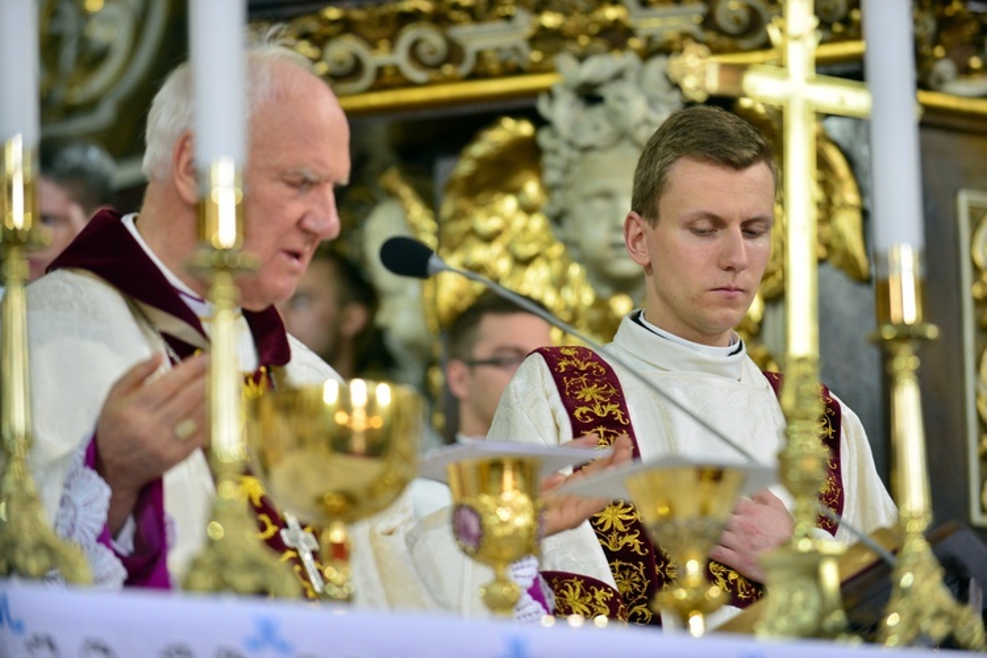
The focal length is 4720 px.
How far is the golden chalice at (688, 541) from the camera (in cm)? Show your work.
Edge pixels: (688, 465), (689, 631)
Real size ≈ 22.2 cm
Size in the image = √((689 − 688)² + (631 − 465)²) = 166 px
Depth = focal length × real size / size in the image = 4720 × 22.2 / 166 = 631.2 cm
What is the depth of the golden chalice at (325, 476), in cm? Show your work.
Edge pixels: (335, 380), (335, 601)
Real size ≈ 28.0 cm
Size in the image = 601 − 380 = 221 px
Depth = focal length × real size / size in the image = 4720 × 28.0 / 221 = 598.0 cm
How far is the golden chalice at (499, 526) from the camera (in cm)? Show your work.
Edge pixels: (495, 456), (506, 616)
Real size ≈ 21.8 cm
Size in the image = √((506 − 495)² + (616 − 456)²) = 160 px
Depth = focal length × real size / size in the image = 4720 × 21.8 / 160 = 643.1 cm
